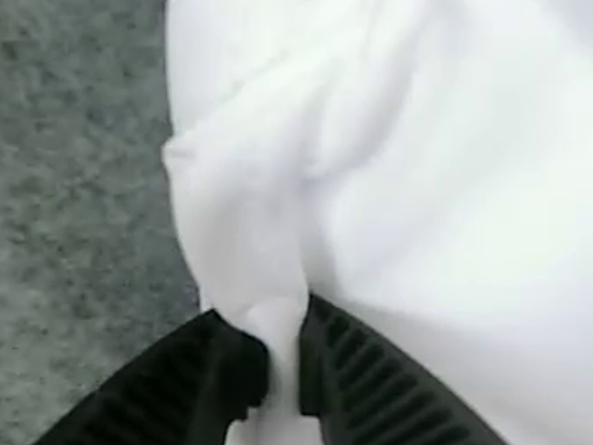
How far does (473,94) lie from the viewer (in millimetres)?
101

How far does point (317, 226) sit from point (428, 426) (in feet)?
0.101

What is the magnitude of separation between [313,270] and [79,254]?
3.5 centimetres

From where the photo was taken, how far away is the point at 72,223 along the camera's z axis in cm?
11.6

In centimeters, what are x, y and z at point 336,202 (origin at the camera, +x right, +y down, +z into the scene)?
(0.6, -0.3, 10.9)

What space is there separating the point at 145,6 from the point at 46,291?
4.8 centimetres

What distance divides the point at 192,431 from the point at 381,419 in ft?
0.080

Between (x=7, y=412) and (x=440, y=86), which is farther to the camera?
(x=7, y=412)

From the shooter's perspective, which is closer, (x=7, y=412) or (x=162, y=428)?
(x=162, y=428)

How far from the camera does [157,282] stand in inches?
4.72

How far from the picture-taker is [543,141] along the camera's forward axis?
0.103m

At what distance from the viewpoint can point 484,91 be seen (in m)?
0.101

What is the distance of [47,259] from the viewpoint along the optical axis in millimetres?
120

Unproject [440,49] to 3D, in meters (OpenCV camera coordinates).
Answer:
(0.018, -0.022, 0.098)

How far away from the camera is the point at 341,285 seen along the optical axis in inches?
4.54

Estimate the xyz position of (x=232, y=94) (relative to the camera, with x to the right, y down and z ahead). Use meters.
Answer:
(-0.008, -0.017, 0.102)

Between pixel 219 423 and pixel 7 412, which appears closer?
pixel 219 423

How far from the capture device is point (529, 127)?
103 millimetres

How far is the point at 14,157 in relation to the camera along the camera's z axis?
111mm

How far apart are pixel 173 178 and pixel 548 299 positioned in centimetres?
5.6
